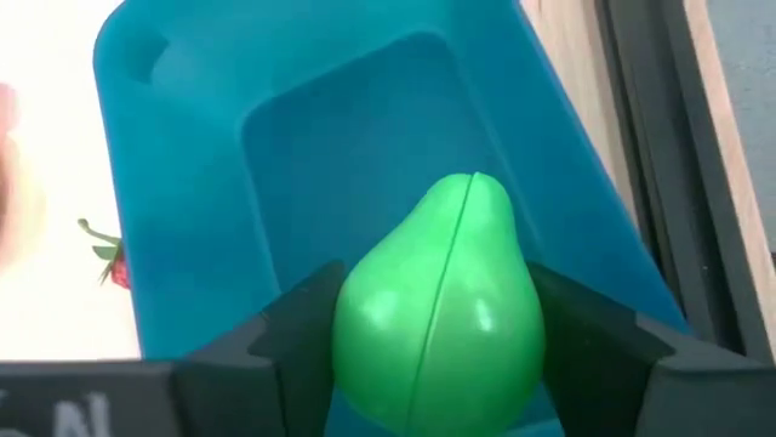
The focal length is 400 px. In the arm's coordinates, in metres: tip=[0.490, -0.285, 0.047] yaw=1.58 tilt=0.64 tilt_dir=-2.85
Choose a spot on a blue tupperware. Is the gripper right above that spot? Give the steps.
Blue tupperware: at (207, 219)
Going straight down, the gripper lands at: (425, 284)
Gap right in the image ≈ -0.082 m
Gap up in the image ≈ 0.026 m
Image right, in the arm's axes = (cos(yaw), sin(yaw)) = (cos(1.58), sin(1.58)) = (-0.009, 1.000)
Image up, in the arm's axes = (-sin(yaw), cos(yaw)) = (-1.000, -0.009)
Move = gap right * image right + gap up * image up = -0.082 * (-0.009, 1.000) + 0.026 * (-1.000, -0.009) = (-0.025, -0.082) m
Target = tip + move = (0.490, -0.285) + (-0.025, -0.082) = (0.465, -0.367) m
Distance to move = sqrt((-0.025)^2 + (-0.082)^2) = 0.086 m
Lined up (within 0.02 m)? 0.086 >= 0.02, so no
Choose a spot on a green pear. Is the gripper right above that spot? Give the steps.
Green pear: at (439, 302)
Going straight down, the gripper lands at: (425, 284)
Gap right in the image ≈ 0.006 m
Gap up in the image ≈ -0.006 m
Image right, in the arm's axes = (cos(yaw), sin(yaw)) = (cos(1.58), sin(1.58)) = (-0.009, 1.000)
Image up, in the arm's axes = (-sin(yaw), cos(yaw)) = (-1.000, -0.009)
Move = gap right * image right + gap up * image up = 0.006 * (-0.009, 1.000) + (-0.006) * (-1.000, -0.009) = (0.006, 0.006) m
Target = tip + move = (0.490, -0.285) + (0.006, 0.006) = (0.496, -0.279) m
Distance to move = sqrt(0.006^2 + 0.006^2) = 0.008 m
Lined up (within 0.02 m)? 0.008 < 0.02, so yes
